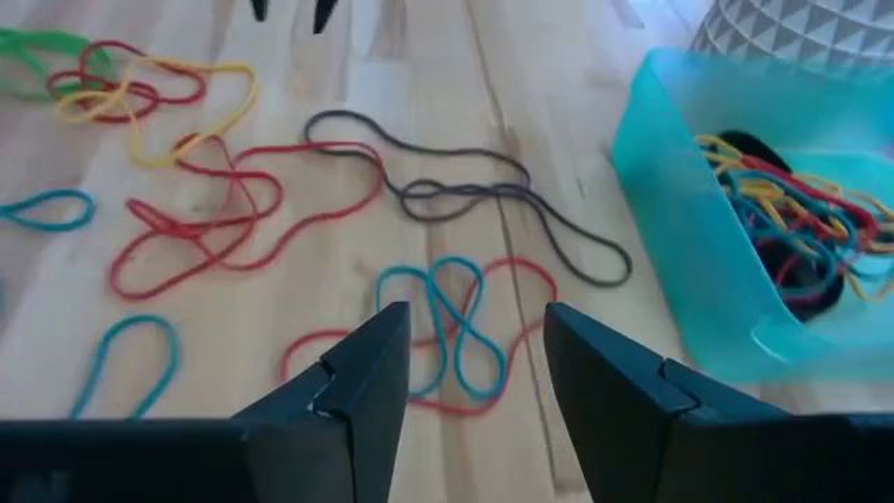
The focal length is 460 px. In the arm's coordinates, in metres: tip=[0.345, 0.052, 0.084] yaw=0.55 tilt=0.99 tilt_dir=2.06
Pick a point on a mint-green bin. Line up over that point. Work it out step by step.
Mint-green bin: pixel (820, 116)
Where the gripper would land: (448, 434)
Gap right in the image ≈ 0.263 m
Gap up in the image ≈ 0.213 m
Image right, in the arm's axes = (cos(yaw), sin(yaw)) = (cos(0.55), sin(0.55)) = (0.853, 0.523)
Image up, in the arm's axes = (-sin(yaw), cos(yaw)) = (-0.523, 0.853)
Move = gap right × image right + gap up × image up = 0.263 × (0.853, 0.523) + 0.213 × (-0.523, 0.853) = (0.113, 0.319) m
Goal = tip + move = (0.345, 0.052) + (0.113, 0.319) = (0.458, 0.371) m
Distance to move = √(0.113² + 0.319²) = 0.338 m
Lined up already (within 0.02 m)? 0.338 ≥ 0.02, so no
